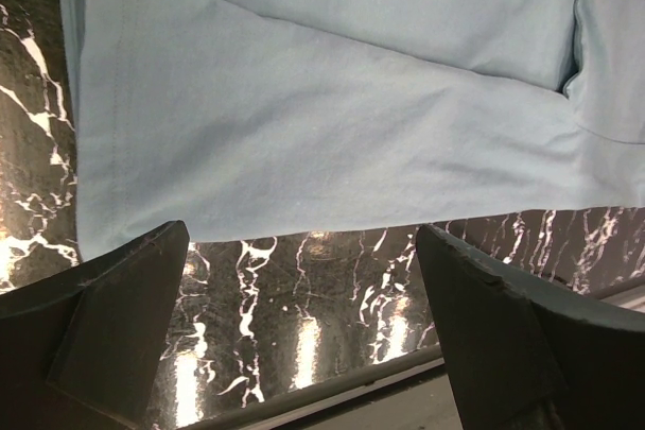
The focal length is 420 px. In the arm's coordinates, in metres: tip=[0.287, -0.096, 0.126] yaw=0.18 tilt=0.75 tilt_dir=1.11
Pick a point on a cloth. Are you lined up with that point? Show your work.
Cloth: at (240, 124)
Going straight down, the gripper lands at: (211, 163)
Gap right in the image ≈ 0.019 m
Gap up in the image ≈ 0.021 m
Image right, in the arm's axes = (cos(yaw), sin(yaw)) = (cos(0.18), sin(0.18)) = (0.984, 0.179)
Image up, in the arm's axes = (-sin(yaw), cos(yaw)) = (-0.179, 0.984)
Move = gap right × image right + gap up × image up = 0.019 × (0.984, 0.179) + 0.021 × (-0.179, 0.984) = (0.015, 0.024) m
New position = tip + move = (0.287, -0.096) + (0.015, 0.024) = (0.302, -0.072) m
Distance to move = √(0.015² + 0.024²) = 0.028 m
Lined up (within 0.02 m)? 0.028 ≥ 0.02, so no
